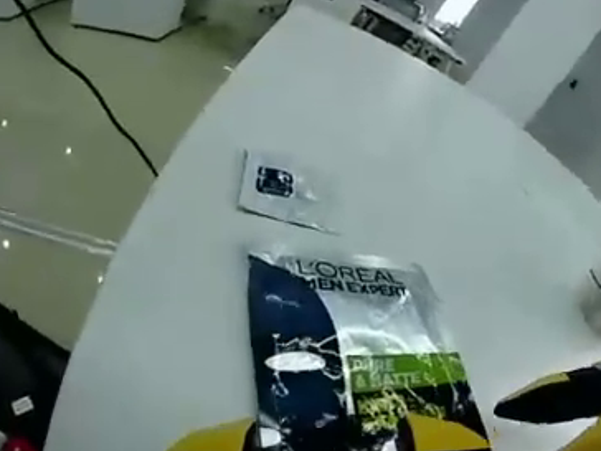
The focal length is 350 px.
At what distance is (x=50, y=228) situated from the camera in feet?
2.979

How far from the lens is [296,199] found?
0.680ft

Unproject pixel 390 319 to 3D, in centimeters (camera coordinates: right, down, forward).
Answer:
(4.7, 4.9, 17.3)

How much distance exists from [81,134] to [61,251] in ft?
2.025

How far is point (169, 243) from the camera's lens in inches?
5.98

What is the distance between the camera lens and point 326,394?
0.130 m

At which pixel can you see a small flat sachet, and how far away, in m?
(276, 180), 0.212 m

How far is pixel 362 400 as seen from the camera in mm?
134

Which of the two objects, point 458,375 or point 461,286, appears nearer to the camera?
point 458,375

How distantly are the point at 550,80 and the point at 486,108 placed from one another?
83.60 inches

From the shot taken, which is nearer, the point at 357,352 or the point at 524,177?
the point at 357,352

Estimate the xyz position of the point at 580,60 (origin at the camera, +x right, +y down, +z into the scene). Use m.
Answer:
(2.669, -1.742, 2.313)

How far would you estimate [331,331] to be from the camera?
15.3 cm

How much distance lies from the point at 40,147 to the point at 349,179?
1415mm

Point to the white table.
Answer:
(441,159)

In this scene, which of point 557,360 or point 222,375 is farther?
point 557,360

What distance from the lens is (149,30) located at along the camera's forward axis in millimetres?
2036

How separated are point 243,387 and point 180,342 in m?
0.030

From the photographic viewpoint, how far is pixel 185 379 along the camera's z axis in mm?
114
